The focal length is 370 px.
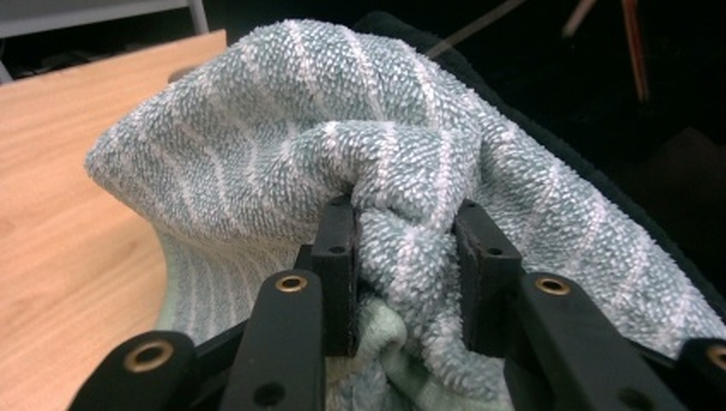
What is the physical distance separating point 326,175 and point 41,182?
23.1 cm

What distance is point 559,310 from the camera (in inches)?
2.49

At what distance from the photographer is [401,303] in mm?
83

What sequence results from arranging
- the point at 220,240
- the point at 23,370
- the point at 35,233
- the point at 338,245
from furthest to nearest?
the point at 35,233
the point at 23,370
the point at 220,240
the point at 338,245

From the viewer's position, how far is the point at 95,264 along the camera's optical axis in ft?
0.620

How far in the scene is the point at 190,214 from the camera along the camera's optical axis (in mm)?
118

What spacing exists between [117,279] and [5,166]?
0.438 feet

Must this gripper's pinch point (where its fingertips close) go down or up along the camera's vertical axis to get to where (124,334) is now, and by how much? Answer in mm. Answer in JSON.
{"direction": "down", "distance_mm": 50}

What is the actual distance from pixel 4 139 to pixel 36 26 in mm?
1482

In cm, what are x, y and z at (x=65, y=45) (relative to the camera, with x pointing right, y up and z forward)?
(-129.3, 69.9, 160.2)

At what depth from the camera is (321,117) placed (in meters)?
0.102

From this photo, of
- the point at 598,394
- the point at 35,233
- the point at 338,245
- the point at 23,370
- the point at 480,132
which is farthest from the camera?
the point at 35,233

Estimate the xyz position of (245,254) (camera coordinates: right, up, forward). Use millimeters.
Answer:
(-39, -16, 124)

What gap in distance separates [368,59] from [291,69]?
2.0cm

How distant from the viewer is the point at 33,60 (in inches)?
60.55

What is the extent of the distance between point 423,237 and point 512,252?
0.068 ft

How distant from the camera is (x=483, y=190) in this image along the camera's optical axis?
101 mm

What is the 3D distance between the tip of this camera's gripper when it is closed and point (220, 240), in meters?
0.056

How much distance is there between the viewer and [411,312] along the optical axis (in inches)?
3.29

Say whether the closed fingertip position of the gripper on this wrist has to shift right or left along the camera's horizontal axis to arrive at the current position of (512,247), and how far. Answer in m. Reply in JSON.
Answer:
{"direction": "right", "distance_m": 0.022}

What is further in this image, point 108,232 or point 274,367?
point 108,232

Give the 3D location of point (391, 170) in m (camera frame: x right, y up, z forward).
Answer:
(0.007, 0.009, 0.091)

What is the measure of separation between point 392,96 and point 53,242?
0.676 ft

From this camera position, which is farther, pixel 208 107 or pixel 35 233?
pixel 35 233

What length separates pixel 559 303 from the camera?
2.55 inches

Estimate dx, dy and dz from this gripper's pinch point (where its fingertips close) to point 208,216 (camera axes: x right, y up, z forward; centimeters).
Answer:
(-5.8, 0.4, 0.1)

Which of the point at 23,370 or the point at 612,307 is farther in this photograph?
the point at 23,370
